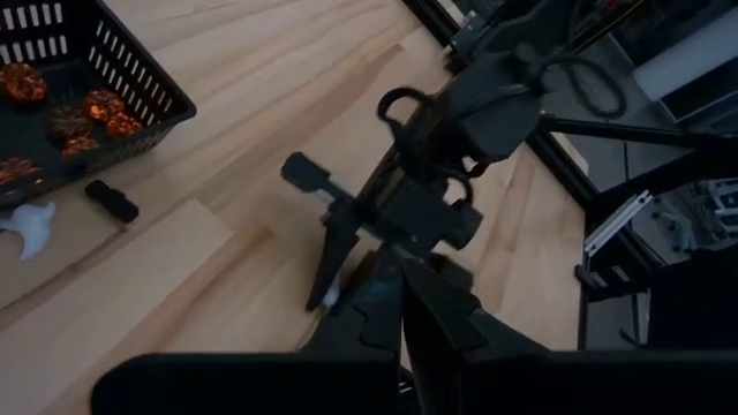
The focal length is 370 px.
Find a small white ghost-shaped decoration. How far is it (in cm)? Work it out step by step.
Pixel: (29, 223)
Edge pixels: (20, 205), (44, 243)
Apparent size = sqrt((44 - 20)^2 + (243 - 205)^2) = 45 px
True size ≈ 2.7 cm
Depth = focal length * true size / apparent size = 370 * 2.7 / 45 = 22.2 cm
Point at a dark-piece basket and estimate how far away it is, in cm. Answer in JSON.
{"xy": [65, 35], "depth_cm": 25.9}
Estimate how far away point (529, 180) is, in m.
0.648
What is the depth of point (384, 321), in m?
0.067
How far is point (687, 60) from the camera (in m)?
3.472
